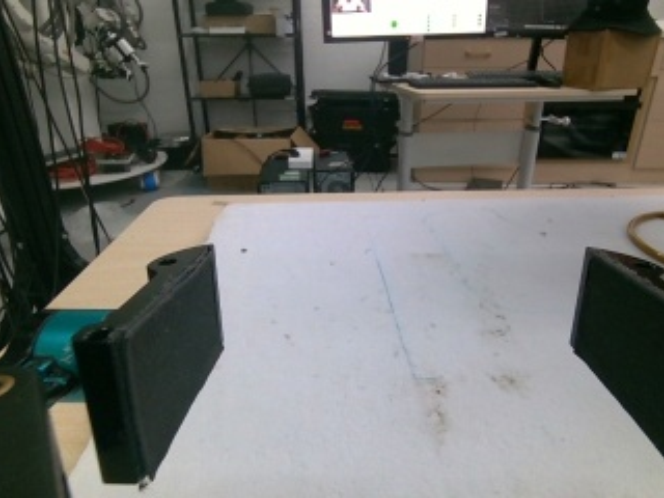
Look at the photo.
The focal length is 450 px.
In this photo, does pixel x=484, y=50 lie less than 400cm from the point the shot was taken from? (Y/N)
Y
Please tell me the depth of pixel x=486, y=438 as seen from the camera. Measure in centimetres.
About 18.1cm
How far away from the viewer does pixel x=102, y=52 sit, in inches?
About 101.3in
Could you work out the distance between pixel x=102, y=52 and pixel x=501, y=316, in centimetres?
About 293.2cm
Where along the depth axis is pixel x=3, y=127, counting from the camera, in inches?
About 36.4in
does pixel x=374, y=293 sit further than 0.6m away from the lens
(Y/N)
N
